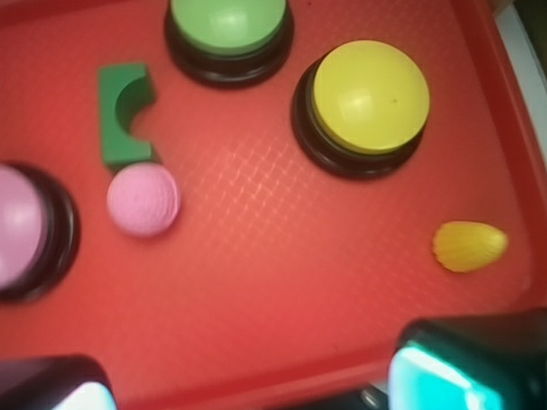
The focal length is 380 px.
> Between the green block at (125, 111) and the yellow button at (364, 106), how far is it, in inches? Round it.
roughly 6 in
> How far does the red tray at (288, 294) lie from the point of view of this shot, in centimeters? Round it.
roughly 24 cm
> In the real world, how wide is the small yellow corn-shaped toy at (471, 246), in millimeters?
roughly 31 mm
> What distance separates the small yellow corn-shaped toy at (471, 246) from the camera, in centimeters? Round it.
roughly 22 cm
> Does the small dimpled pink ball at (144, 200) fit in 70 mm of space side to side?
yes
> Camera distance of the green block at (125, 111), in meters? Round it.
roughly 0.23 m
